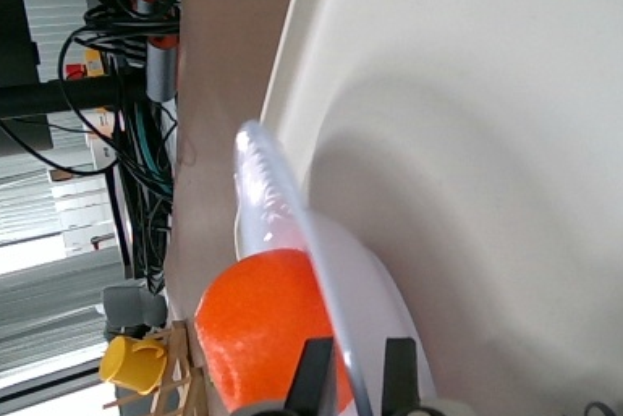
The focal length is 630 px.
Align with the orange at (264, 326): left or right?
left
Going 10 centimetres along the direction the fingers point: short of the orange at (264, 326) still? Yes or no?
no
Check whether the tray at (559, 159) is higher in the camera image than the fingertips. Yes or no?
yes
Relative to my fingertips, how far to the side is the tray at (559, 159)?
right 4.9 centimetres
